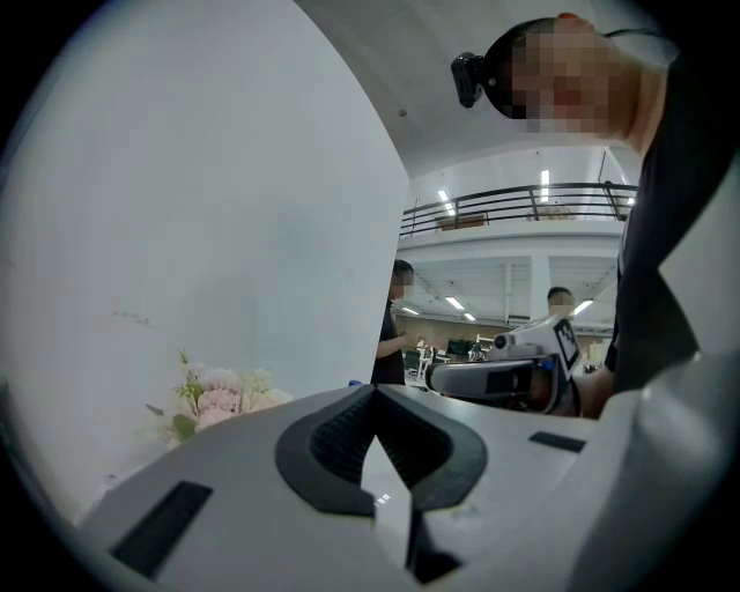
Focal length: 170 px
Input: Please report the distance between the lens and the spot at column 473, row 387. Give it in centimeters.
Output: about 12.4 cm
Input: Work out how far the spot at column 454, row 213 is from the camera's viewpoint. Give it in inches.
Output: about 114.6 in
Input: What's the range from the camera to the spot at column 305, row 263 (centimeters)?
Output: about 50.3 cm
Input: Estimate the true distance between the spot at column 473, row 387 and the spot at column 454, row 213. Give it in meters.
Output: about 3.548 m
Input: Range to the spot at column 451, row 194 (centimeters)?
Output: about 484.6 cm
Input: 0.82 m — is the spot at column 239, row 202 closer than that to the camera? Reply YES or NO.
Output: YES
